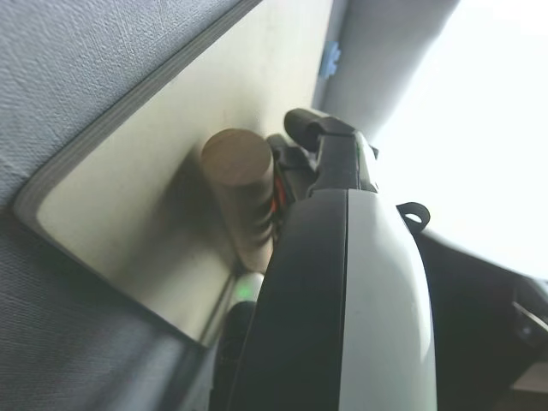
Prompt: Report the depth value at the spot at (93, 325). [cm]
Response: The spot at (93, 325) sits about 10.9 centimetres away.

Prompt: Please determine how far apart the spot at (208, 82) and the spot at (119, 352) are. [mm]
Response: The distance is about 130 millimetres.

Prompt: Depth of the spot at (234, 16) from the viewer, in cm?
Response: I'd say 11.1 centimetres.

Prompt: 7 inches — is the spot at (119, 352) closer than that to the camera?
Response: yes

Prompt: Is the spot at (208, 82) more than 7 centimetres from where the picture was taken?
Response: yes

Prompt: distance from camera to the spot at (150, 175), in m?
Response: Somewhere near 0.098 metres.

